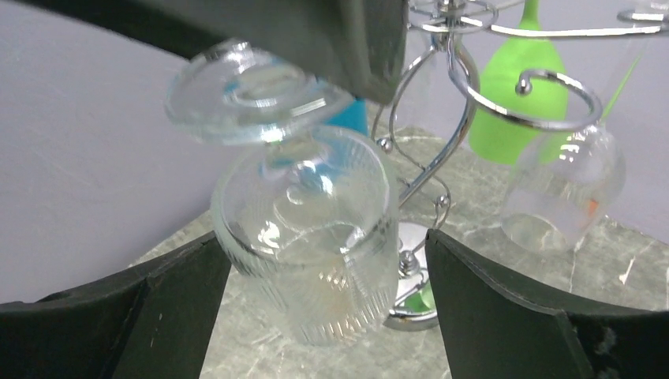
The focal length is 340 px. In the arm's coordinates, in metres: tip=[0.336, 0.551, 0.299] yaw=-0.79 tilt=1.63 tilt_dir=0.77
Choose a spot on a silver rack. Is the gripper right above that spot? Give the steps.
Silver rack: at (451, 23)
Going straight down, the gripper lands at: (327, 230)
Offset right in the picture ≈ 0.076 m
Offset up in the picture ≈ 0.123 m
Picture right, in the arm's axes = (cos(yaw), sin(yaw)) = (cos(-0.79), sin(-0.79)) = (0.704, -0.710)
Picture up, in the arm's axes = (-sin(yaw), cos(yaw)) = (0.710, 0.704)
Move = offset right · picture right + offset up · picture up = 0.076 · (0.704, -0.710) + 0.123 · (0.710, 0.704) = (0.141, 0.033) m
Target = tip + move = (0.336, 0.551) + (0.141, 0.033) = (0.477, 0.584) m
Distance to move = √(0.141² + 0.033²) = 0.145 m
Lined up (within 0.02 m)? 0.145 ≥ 0.02, so no
